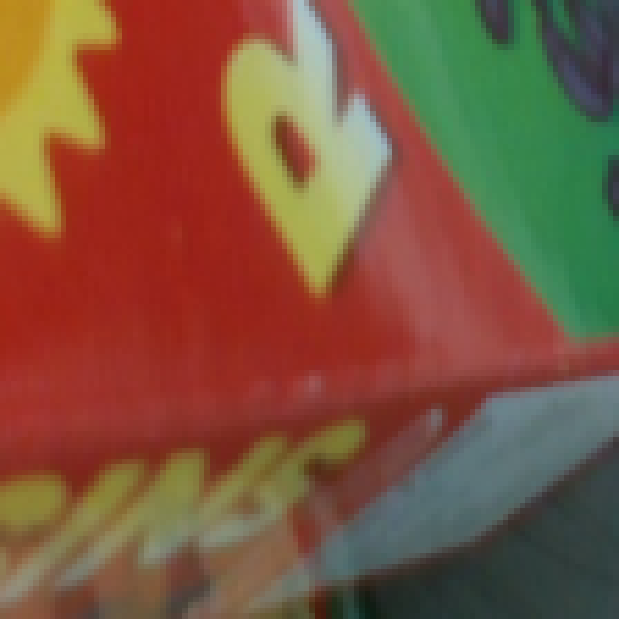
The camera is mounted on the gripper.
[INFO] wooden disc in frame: No.
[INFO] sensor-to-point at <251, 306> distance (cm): 8
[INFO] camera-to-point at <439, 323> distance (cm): 9
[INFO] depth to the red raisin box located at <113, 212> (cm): 8
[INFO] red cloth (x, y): No red cloth visible.
